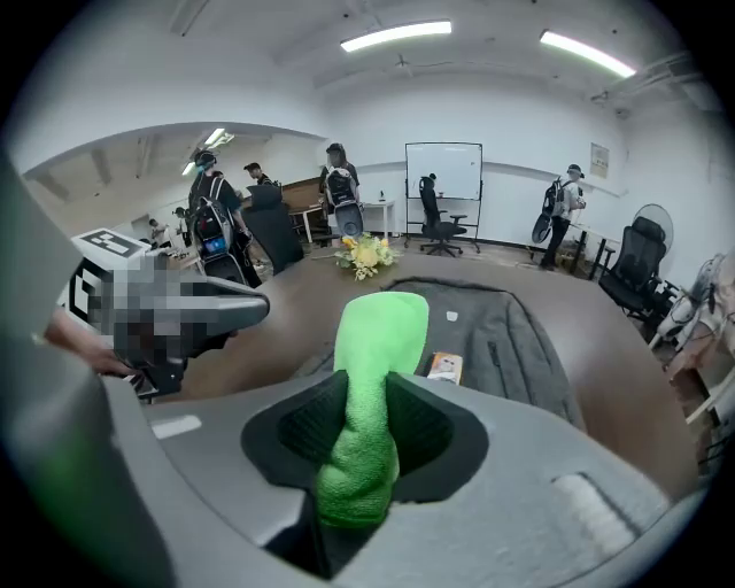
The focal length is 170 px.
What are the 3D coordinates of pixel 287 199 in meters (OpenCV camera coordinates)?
(-2.080, -2.304, 4.011)

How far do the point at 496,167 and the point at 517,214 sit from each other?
86.8 cm

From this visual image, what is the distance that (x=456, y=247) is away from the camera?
248.8 centimetres

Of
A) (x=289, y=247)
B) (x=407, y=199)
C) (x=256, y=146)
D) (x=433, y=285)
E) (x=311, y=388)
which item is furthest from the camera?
(x=256, y=146)

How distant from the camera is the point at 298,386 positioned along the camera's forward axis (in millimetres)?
74

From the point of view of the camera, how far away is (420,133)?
2.285 metres

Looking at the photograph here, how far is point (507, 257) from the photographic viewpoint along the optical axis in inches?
89.14

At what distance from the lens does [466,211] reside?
8.585ft

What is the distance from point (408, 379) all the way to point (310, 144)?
14.374 feet

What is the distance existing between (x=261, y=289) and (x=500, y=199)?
349.3 centimetres

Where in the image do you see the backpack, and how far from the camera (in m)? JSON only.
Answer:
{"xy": [493, 334], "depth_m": 0.231}

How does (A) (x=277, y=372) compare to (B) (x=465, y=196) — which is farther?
(B) (x=465, y=196)

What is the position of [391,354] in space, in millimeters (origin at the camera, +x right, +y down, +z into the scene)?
(14, 41, 102)

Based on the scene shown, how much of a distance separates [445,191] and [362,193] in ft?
5.396

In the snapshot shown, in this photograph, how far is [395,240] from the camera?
3.247 m

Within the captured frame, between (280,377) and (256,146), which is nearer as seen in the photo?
(280,377)

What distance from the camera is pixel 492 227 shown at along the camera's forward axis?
2615mm

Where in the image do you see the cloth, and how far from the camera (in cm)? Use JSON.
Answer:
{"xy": [371, 378], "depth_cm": 9.4}

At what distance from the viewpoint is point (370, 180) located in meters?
3.105
